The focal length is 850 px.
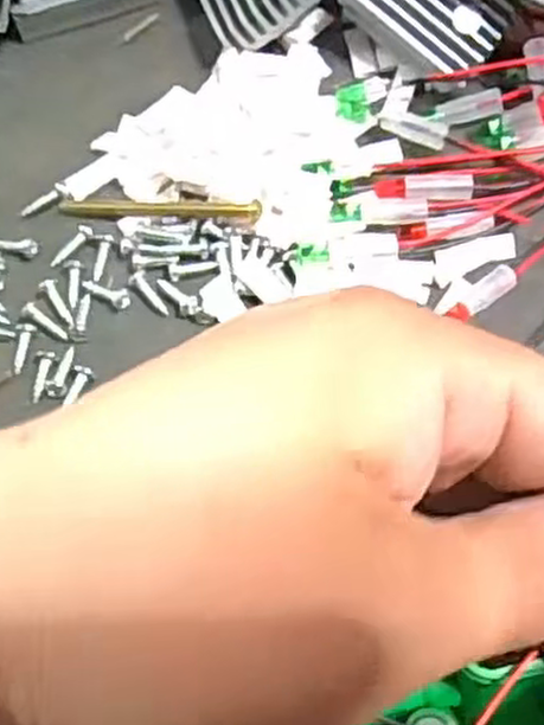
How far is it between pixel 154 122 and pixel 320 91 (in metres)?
0.049

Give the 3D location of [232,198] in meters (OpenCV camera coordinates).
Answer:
(-0.010, -0.044, 0.238)

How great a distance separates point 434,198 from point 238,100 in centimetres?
6.4

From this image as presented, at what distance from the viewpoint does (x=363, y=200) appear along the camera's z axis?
23.9cm

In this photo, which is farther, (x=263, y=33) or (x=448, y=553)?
(x=263, y=33)

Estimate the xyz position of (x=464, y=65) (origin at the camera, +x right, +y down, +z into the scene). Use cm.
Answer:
(5.5, -8.3, 24.7)

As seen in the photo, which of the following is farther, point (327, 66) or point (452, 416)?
point (327, 66)

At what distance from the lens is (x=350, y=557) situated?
101 millimetres

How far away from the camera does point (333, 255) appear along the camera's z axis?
0.231 metres

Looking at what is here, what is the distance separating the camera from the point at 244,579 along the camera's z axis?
0.097 m

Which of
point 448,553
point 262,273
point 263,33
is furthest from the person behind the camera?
point 263,33

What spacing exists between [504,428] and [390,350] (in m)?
0.025

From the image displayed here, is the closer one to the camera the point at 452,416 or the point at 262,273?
the point at 452,416

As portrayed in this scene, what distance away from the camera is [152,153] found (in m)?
0.248

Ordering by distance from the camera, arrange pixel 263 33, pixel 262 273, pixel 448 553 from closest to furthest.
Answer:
1. pixel 448 553
2. pixel 262 273
3. pixel 263 33

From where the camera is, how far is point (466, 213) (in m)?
0.236

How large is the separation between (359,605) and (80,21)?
23.2cm

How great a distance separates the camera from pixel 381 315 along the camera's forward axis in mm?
122

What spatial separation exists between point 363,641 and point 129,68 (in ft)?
0.710

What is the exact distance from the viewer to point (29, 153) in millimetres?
254

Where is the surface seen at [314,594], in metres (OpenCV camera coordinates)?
(0.005, 0.027, 0.098)

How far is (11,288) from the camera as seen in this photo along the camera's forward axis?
236 mm

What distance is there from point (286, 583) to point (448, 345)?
0.145 ft
